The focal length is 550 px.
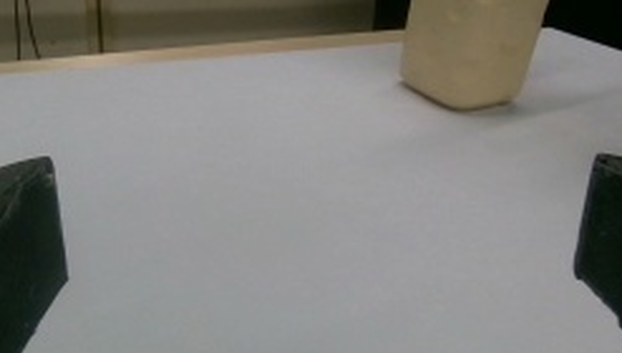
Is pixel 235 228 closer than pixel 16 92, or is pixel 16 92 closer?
pixel 235 228

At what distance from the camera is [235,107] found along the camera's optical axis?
400mm

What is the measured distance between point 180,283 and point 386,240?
0.105m

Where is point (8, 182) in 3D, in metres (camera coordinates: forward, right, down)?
(0.079, -0.046, 0.001)

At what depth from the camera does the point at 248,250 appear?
10.20 inches

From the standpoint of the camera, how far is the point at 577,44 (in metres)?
0.662

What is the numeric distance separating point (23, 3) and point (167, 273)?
4.484 feet

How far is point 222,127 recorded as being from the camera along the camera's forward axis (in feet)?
1.206

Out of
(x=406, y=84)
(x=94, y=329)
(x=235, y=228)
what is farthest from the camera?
(x=406, y=84)

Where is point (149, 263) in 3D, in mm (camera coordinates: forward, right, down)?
(242, -73, 39)

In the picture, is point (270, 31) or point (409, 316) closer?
point (409, 316)

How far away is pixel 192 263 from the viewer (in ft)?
0.807

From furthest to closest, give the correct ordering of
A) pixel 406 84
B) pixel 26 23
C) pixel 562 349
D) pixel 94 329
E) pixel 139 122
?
pixel 26 23 > pixel 406 84 > pixel 139 122 > pixel 562 349 > pixel 94 329

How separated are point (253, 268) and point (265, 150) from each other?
0.113 metres

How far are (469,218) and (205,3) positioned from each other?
147.1 cm

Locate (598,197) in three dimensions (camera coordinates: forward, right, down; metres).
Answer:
(0.097, 0.048, 0.003)

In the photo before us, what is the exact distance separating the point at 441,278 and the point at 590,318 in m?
0.063

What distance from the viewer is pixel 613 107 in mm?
486

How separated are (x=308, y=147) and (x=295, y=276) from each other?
12.6cm

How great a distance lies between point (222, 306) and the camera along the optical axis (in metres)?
0.226

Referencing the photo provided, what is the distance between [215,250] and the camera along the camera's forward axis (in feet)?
0.840

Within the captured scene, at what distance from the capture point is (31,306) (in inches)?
3.20

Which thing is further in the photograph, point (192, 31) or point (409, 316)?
point (192, 31)
